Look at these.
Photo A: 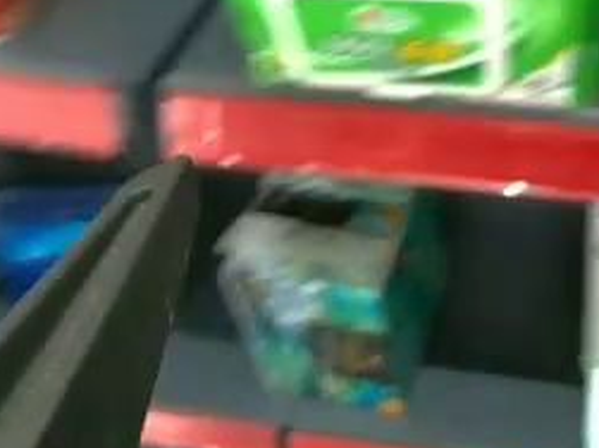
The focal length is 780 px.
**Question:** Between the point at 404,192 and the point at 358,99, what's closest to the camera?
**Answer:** the point at 358,99

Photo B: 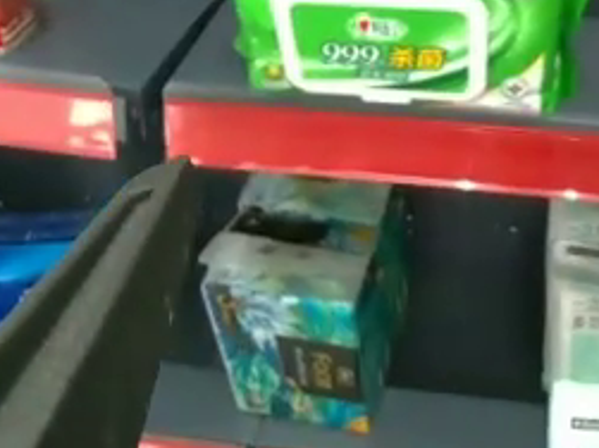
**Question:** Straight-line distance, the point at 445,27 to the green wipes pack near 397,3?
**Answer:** approx. 2.8 cm

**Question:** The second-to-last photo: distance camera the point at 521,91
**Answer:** approx. 39.0 cm

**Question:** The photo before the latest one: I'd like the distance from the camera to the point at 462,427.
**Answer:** approx. 69.0 cm

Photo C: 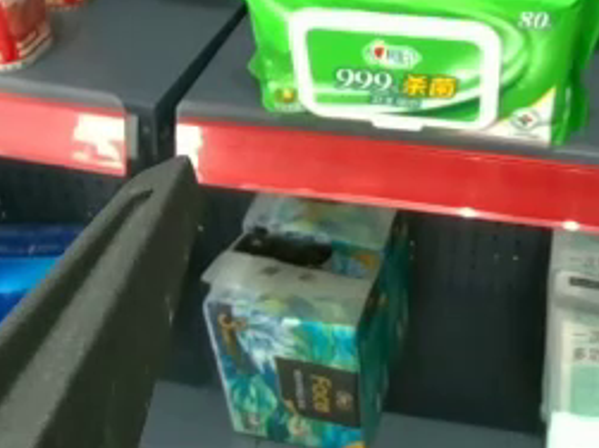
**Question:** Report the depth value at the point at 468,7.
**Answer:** approx. 39.5 cm

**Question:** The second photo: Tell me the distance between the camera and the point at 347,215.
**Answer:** approx. 69.9 cm

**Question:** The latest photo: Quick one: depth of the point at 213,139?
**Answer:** approx. 48.8 cm

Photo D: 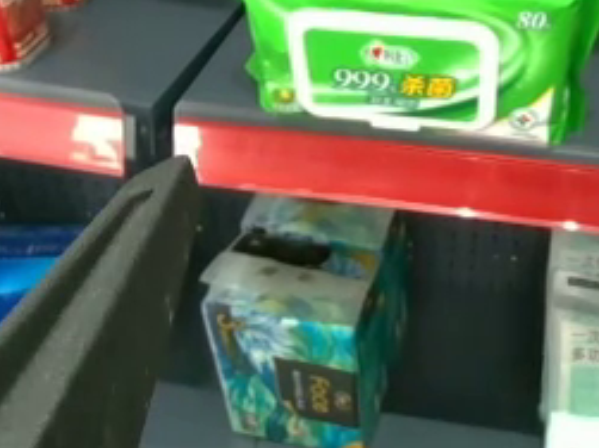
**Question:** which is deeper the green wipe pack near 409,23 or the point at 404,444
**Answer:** the point at 404,444

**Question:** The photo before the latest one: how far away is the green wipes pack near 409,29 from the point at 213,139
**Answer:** approx. 14.4 cm

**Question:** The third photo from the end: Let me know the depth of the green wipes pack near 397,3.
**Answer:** approx. 40.3 cm

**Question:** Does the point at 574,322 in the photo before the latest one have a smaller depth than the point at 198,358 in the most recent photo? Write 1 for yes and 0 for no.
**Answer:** 1

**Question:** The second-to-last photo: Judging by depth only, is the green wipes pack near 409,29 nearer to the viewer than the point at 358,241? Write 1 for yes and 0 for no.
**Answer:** 1

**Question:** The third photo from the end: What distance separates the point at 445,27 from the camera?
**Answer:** approx. 40.4 cm

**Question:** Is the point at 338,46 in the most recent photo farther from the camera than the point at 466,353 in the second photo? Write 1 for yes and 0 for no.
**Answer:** 0

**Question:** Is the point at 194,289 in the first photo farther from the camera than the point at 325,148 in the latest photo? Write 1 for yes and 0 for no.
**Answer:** 1

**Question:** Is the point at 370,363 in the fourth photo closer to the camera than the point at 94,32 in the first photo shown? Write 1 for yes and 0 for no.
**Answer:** 0

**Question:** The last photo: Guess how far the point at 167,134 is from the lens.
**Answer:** approx. 50.6 cm

